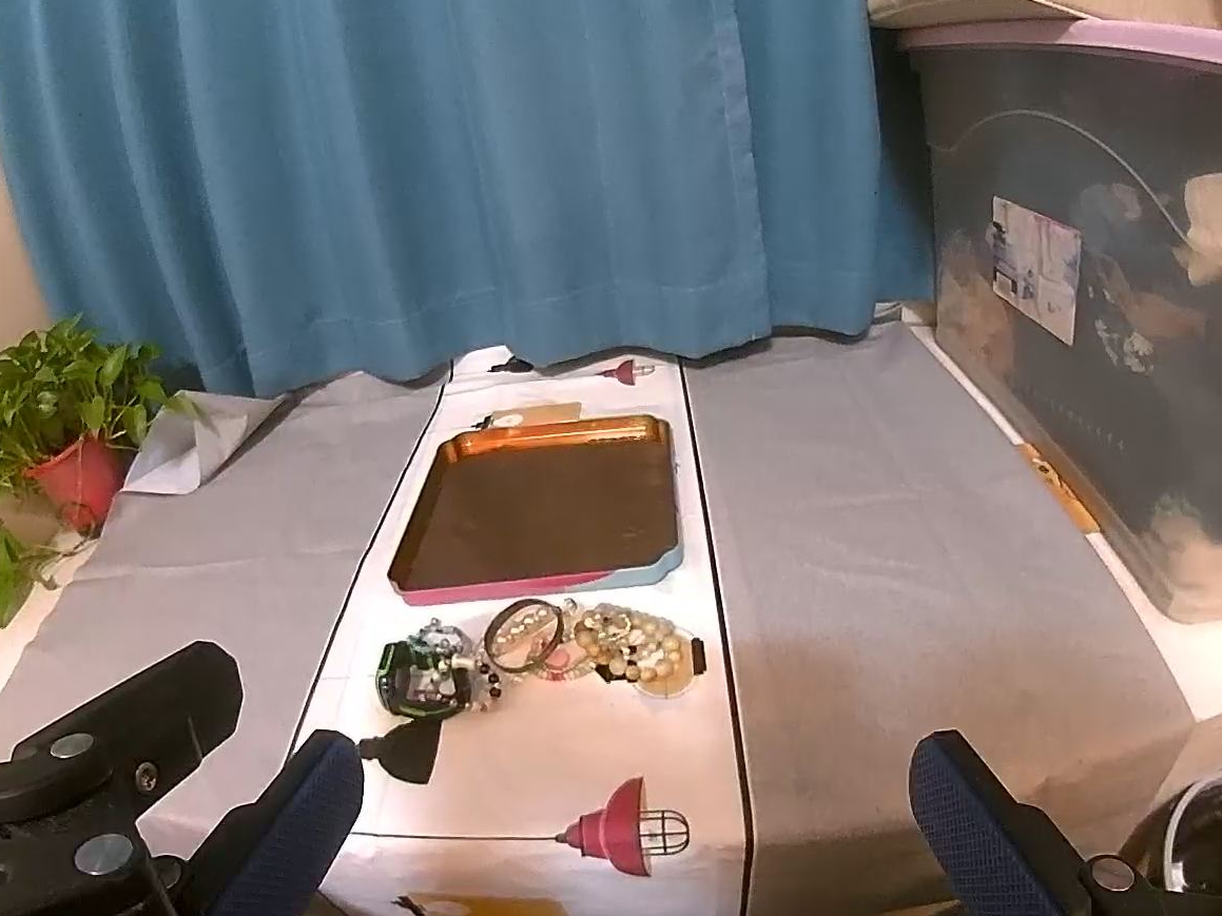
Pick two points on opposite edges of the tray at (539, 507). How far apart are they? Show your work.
True size ≈ 25.4 cm
Edge pixels: (408, 522), (675, 496)
Apparent size = sqrt((675 - 408)^2 + (522 - 496)^2) = 268 px
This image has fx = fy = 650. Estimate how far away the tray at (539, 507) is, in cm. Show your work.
Depth = focal length * true size / apparent size = 650 * 25.4 / 268 = 61.6 cm
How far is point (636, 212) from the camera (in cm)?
68.7
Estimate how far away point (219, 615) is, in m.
0.541
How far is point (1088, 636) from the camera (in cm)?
39.8
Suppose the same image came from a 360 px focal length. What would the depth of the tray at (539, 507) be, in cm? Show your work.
Depth = focal length * true size / apparent size = 360 * 25.4 / 268 = 34.1 cm
